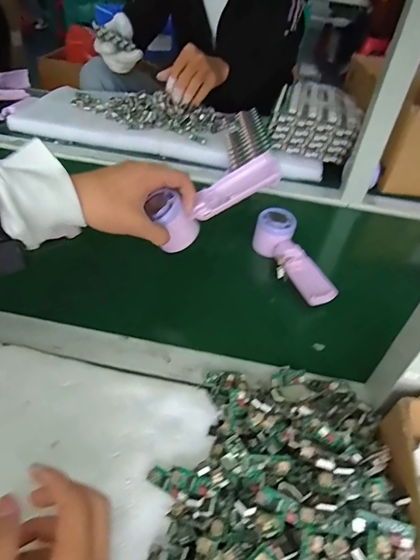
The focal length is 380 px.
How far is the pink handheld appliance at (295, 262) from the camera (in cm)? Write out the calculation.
Edges: (262, 210), (318, 306)
Actual size ~ 16.1 cm
Apparent size = sqrt((318 - 262)**2 + (306 - 210)**2) = 111 px
Depth = focal length * actual size / apparent size = 380 * 16.1 / 111 = 55.1 cm
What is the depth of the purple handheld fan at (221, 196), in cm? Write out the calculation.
Edges: (154, 223), (279, 169)
Actual size ~ 15.7 cm
Apparent size = sqrt((279 - 154)**2 + (223 - 169)**2) = 136 px
Depth = focal length * actual size / apparent size = 380 * 15.7 / 136 = 43.9 cm
